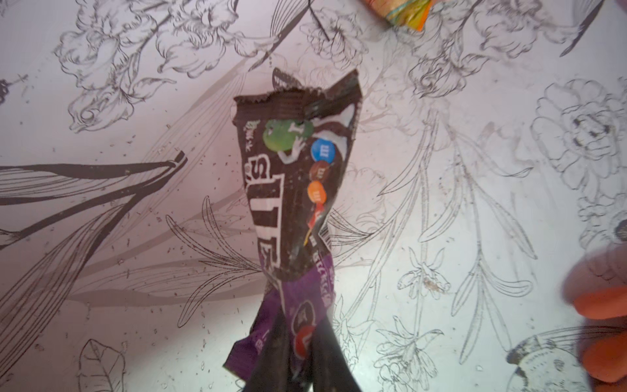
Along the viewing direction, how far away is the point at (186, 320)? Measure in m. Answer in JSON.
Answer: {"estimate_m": 0.147}
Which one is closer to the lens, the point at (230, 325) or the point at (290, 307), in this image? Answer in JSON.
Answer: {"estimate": "point at (290, 307)"}
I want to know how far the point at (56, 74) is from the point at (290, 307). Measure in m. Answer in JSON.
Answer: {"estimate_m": 0.247}
